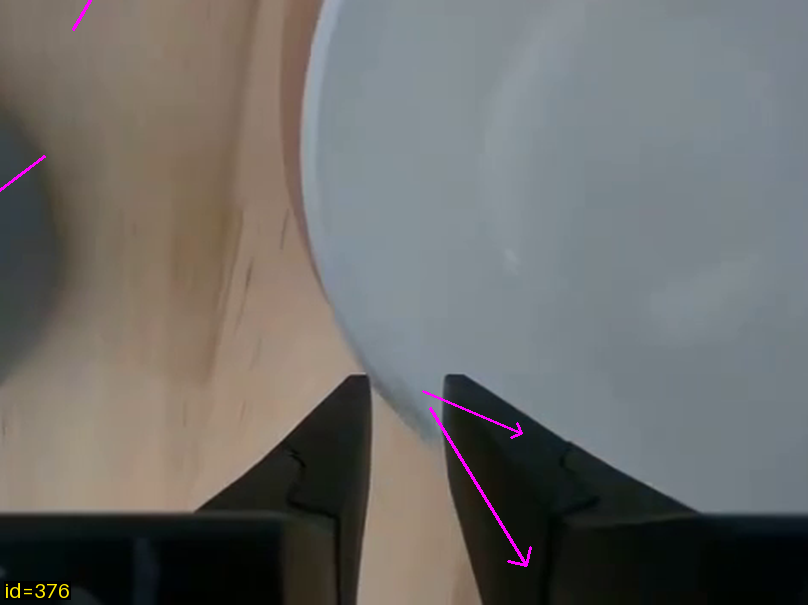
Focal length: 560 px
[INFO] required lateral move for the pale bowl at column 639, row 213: Right
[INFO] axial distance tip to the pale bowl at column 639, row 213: 8.6 centimeters
